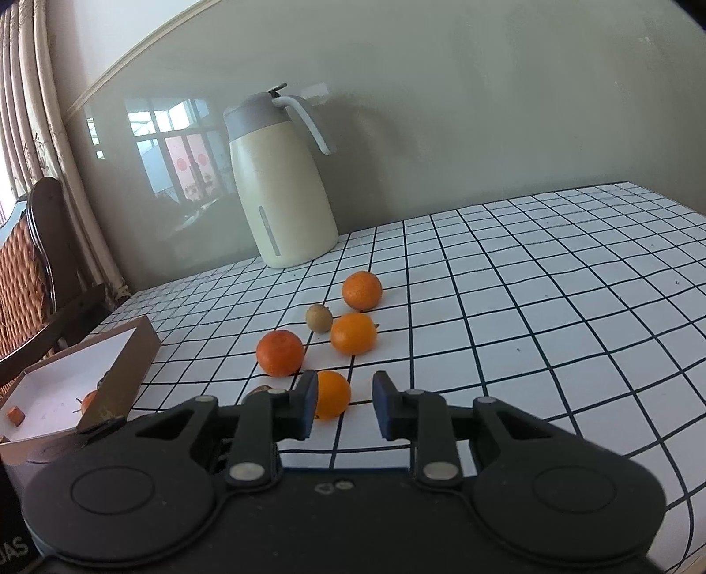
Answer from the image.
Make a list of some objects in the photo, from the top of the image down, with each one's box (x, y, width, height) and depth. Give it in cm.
cream thermos jug: [224, 83, 114, 185], 45.4 cm
orange fruit: [342, 271, 41, 40], 31.1 cm
small brown fruit: [305, 304, 28, 30], 30.1 cm
orange fruit: [330, 313, 47, 42], 25.3 cm
orange fruit: [255, 329, 50, 48], 25.3 cm
orange fruit: [315, 370, 36, 49], 20.1 cm

